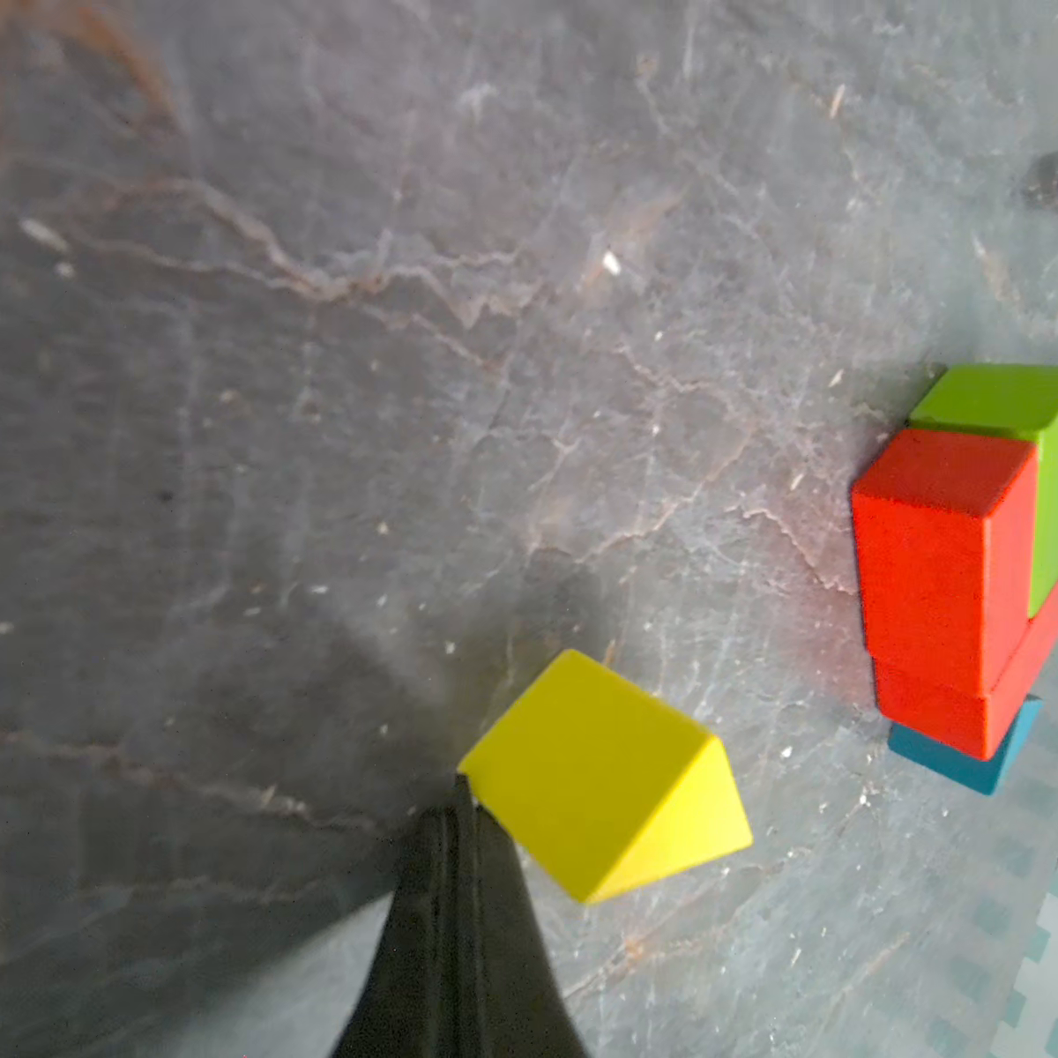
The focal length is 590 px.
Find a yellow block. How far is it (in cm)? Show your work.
Position in the image: (599, 773)
Edge pixels: (540, 864), (687, 716)
Size in the image = sqrt((687 - 540)^2 + (864 - 716)^2) = 209 px
Physical size ≈ 2.9 cm
Depth = focal length * physical size / size in the image = 590 * 2.9 / 209 = 8.2 cm
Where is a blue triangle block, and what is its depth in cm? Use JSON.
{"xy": [976, 773], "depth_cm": 18.6}
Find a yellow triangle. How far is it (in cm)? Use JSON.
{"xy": [694, 828], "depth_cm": 8.6}
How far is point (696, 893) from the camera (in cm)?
15.0
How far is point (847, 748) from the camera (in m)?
0.19
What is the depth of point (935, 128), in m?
0.14
